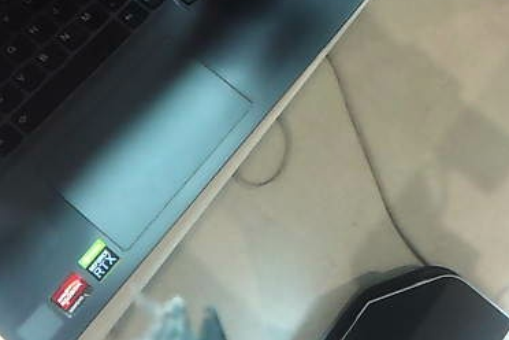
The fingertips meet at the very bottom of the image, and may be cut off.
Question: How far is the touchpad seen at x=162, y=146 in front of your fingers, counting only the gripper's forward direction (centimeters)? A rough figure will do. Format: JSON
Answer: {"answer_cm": 26}

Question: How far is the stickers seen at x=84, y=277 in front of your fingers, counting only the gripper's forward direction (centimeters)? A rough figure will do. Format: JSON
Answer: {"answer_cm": 19}

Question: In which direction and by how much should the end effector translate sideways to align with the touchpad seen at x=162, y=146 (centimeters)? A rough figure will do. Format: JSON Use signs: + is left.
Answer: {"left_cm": 5}

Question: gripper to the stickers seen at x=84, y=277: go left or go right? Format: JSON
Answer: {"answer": "left"}

